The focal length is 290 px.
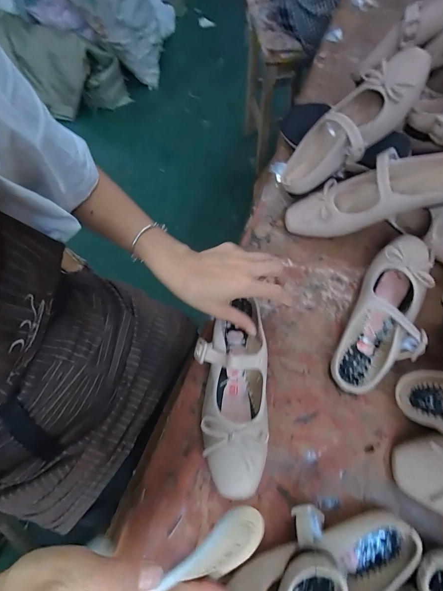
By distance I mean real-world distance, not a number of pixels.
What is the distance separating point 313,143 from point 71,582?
1.772ft

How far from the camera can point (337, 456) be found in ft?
1.088

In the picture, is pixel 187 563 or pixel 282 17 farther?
pixel 282 17

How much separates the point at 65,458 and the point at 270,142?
4.625 ft

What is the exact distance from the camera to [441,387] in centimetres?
32.8

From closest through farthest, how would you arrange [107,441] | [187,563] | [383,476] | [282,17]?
[187,563], [383,476], [107,441], [282,17]

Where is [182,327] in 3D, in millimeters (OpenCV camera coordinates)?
(-67, 57, 505)

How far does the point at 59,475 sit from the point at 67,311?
215 millimetres

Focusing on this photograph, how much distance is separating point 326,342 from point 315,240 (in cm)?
16.5

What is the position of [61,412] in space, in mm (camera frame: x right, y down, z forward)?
(-199, 146, 364)

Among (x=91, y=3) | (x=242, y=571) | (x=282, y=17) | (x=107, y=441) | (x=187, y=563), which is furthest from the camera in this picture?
(x=91, y=3)

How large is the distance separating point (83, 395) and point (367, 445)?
36.7 centimetres

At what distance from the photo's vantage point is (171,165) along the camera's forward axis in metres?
1.626

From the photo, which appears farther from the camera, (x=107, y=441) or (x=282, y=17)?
(x=282, y=17)

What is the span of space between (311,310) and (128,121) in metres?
1.814

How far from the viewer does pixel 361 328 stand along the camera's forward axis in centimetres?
38.3

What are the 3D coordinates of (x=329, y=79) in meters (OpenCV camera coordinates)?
(0.231, -0.458, 0.620)

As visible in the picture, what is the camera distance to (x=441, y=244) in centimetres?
39.3

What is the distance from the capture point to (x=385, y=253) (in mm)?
379

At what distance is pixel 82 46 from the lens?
1.559 meters

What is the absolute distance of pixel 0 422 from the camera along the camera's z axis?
32.9 centimetres

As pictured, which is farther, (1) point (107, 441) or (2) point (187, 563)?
(1) point (107, 441)

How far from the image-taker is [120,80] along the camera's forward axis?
1.741 metres
